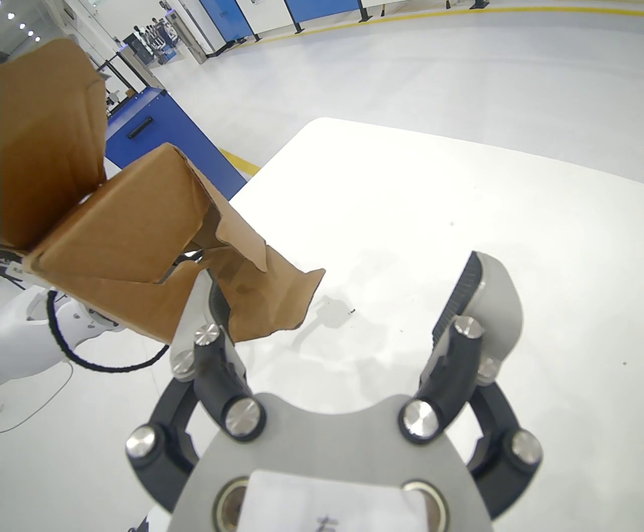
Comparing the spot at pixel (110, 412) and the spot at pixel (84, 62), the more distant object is the spot at pixel (110, 412).
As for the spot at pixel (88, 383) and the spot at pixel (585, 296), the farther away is the spot at pixel (88, 383).
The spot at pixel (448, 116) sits 5.0 ft from the camera.
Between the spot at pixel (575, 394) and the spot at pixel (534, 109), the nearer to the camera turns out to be the spot at pixel (575, 394).
